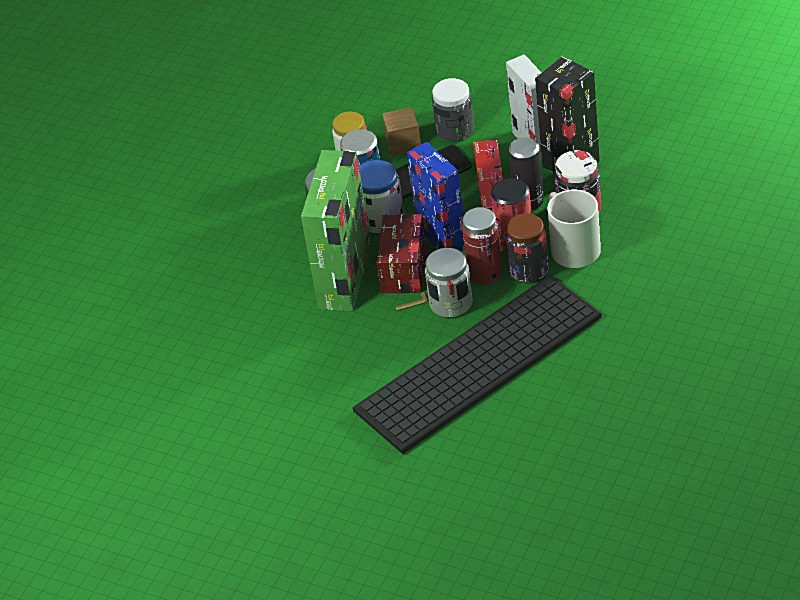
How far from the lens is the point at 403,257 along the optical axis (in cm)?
400.4

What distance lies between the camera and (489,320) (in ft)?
12.988

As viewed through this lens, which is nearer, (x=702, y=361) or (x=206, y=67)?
(x=702, y=361)

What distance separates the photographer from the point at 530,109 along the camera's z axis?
13.692 ft

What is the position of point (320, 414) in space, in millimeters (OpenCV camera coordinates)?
(-131, 189, 3873)

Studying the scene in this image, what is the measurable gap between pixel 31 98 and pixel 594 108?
1123 millimetres

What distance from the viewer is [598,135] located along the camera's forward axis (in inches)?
168.53

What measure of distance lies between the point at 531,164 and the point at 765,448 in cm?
68.7

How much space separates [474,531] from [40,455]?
746mm

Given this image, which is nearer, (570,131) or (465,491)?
(465,491)

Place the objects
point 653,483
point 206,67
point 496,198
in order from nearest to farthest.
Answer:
point 653,483 < point 496,198 < point 206,67

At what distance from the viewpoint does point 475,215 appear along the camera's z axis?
397.0 cm

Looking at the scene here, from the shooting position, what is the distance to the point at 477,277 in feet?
13.214

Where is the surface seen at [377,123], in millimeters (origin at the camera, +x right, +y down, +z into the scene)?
(-42, -328, 4369)

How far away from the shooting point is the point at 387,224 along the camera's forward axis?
4.065m

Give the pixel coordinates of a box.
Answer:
(566, 111)

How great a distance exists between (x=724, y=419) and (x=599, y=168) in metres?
0.639

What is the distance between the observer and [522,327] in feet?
12.933
